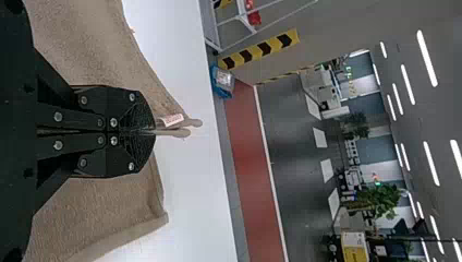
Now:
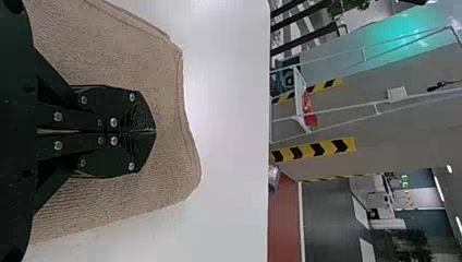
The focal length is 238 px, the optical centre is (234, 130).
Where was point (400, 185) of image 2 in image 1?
[345, 77]
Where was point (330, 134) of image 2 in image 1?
[275, 31]
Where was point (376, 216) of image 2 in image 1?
[326, 108]
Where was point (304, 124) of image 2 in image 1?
[248, 24]
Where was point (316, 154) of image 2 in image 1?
[264, 53]
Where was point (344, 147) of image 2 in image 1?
[289, 41]
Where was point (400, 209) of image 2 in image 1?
[346, 98]
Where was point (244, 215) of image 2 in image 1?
[186, 76]
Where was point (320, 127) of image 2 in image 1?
[264, 24]
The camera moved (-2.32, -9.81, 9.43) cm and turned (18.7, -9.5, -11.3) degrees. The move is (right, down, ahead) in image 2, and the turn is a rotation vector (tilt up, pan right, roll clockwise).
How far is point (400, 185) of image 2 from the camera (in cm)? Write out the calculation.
In image 1: (345, 77)
Lens distortion: small
Corrected for the turn = (345, 77) rotated by (-18.7, 9.5, 11.3) degrees = (398, 183)
Parallax in x = 398 - 400 = -2 px, too small to triangulate
Depth ≈ 1127.0 cm
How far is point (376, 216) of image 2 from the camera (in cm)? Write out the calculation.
In image 1: (326, 108)
Lens distortion: small
Corrected for the turn = (326, 108) rotated by (-18.7, 9.5, 11.3) degrees = (374, 213)
Parallax in y = 213 - 216 = -3 px, too small to triangulate
Depth ≈ 745.8 cm
